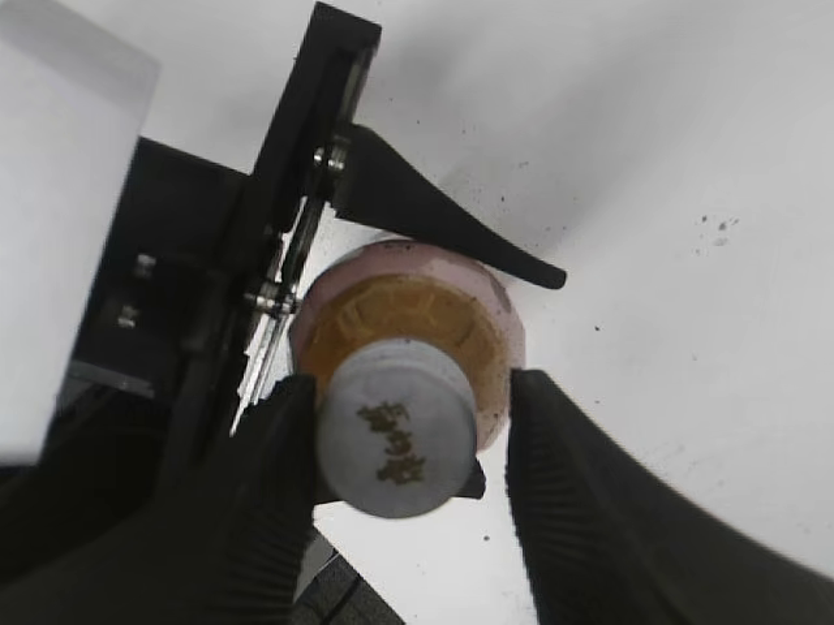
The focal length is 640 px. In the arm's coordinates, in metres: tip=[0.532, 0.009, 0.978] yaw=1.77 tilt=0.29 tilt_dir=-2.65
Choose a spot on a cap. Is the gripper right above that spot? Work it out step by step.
Cap: pixel (394, 444)
Where the gripper would land: (414, 422)
Error right in the image ~ -0.003 m
Error up in the image ~ 0.000 m
Image right, in the arm's axes = (cos(yaw), sin(yaw)) = (cos(1.77), sin(1.77)) = (-0.198, 0.980)
Image up, in the arm's axes = (-sin(yaw), cos(yaw)) = (-0.980, -0.198)
Move = error right * image right + error up * image up = -0.003 * (-0.198, 0.980) + 0.000 * (-0.980, -0.198) = (0.001, -0.003) m
Goal = tip + move = (0.532, 0.009) + (0.001, -0.003) = (0.533, 0.006) m
Length of the move = sqrt(0.001**2 + (-0.003)**2) = 0.003 m
Lined up (within 0.02 m)? 0.003 < 0.02, so yes
